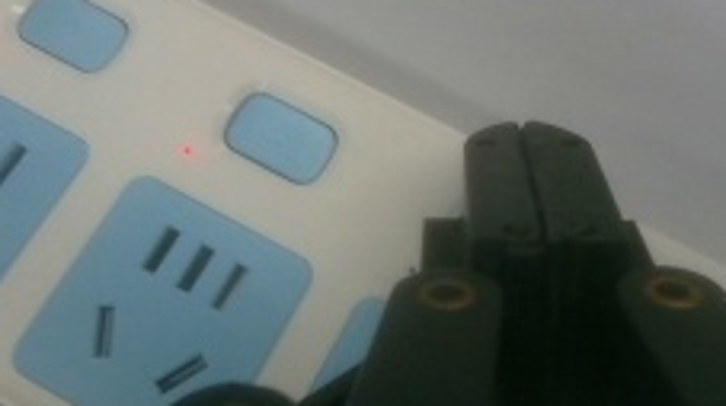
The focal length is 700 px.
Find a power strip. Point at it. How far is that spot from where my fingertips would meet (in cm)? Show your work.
Where the fingertips would meet: at (514, 174), depth ≈ 11.2 cm
Power strip: at (110, 203), depth ≈ 11.2 cm
Forward = object depth - fingertip depth = 11.2 - 11.2 = 0.0 cm
Right of the fingertips ≈ -6.5 cm
Down from the fingertips ≈ 0.5 cm
Distance = √(forward² + right² + down²) = √(0.0² + (-6.5)² + 0.5²) = 6.5 cm
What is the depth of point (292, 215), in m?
0.113
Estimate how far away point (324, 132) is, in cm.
11.9
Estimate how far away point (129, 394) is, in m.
0.103
